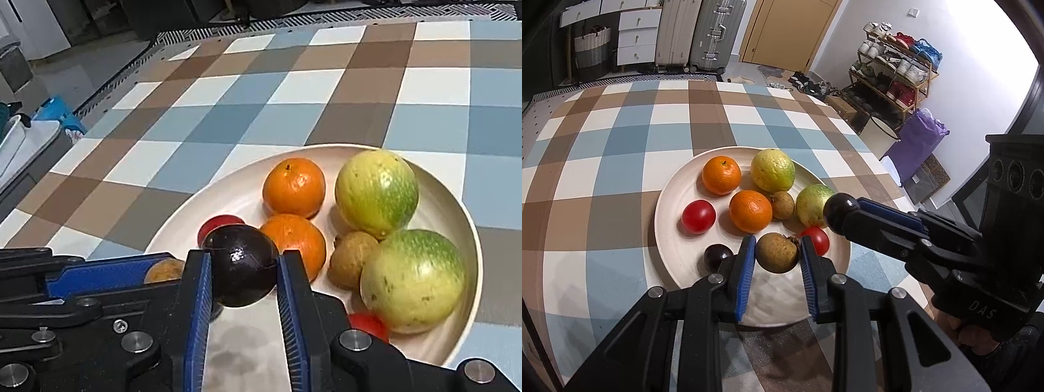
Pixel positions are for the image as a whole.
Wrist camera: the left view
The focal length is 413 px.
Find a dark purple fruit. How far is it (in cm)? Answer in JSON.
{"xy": [240, 266], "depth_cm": 12.5}
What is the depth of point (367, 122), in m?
0.35
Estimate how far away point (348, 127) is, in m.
0.36
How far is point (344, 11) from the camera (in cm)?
189.7
